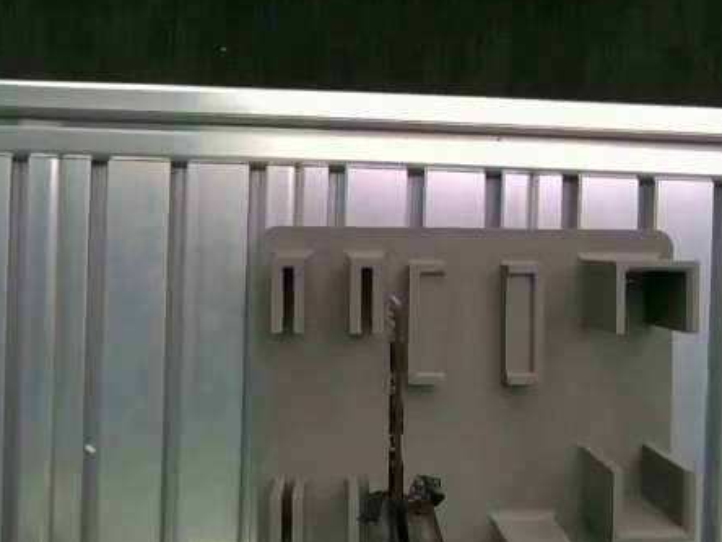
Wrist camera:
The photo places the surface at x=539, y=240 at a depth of 13 inches.
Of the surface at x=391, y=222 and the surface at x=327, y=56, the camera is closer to the surface at x=391, y=222.
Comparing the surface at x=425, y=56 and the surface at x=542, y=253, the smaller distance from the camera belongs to the surface at x=542, y=253.
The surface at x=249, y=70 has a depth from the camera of 44 inches.
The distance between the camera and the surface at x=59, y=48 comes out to 44 inches.
